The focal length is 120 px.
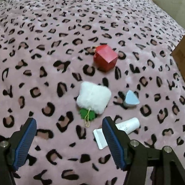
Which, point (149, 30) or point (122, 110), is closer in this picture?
point (122, 110)

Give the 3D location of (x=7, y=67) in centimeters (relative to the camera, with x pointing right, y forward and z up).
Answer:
(-24.4, 29.2, 7.1)

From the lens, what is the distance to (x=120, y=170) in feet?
0.730

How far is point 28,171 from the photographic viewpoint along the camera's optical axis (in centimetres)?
19.7

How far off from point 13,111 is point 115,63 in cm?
29.4

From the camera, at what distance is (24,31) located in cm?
37.4

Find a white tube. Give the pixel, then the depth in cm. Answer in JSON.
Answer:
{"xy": [124, 127], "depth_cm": 25.7}

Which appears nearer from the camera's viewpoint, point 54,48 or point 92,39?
point 54,48

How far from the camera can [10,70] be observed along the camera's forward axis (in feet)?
0.956

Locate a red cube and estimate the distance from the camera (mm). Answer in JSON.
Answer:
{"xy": [105, 58], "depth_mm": 297}

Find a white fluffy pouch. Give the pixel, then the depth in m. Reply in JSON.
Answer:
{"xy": [94, 97], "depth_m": 0.267}

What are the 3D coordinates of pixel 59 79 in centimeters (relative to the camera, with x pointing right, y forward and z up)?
(-8.4, 30.5, 3.4)

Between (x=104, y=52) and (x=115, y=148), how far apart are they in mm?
259

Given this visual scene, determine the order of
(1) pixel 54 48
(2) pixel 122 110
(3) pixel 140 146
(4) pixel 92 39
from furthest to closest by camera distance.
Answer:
1. (4) pixel 92 39
2. (1) pixel 54 48
3. (2) pixel 122 110
4. (3) pixel 140 146

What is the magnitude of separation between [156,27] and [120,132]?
2.023 ft

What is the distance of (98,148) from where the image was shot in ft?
0.811

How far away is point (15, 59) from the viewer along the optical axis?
12.21 inches

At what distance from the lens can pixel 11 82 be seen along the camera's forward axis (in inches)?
10.98

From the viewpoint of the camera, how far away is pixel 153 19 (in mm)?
553

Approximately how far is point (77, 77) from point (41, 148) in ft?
0.639
